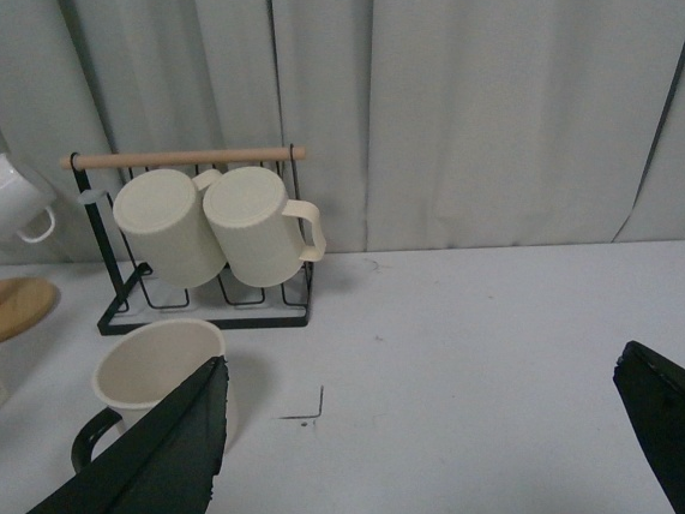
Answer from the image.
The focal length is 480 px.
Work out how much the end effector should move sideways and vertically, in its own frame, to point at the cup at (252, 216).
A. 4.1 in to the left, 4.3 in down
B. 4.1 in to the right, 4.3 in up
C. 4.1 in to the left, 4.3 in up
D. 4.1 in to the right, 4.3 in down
A
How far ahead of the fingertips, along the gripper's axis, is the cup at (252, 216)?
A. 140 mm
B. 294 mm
B
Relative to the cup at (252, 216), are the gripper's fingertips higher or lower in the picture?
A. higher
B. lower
B
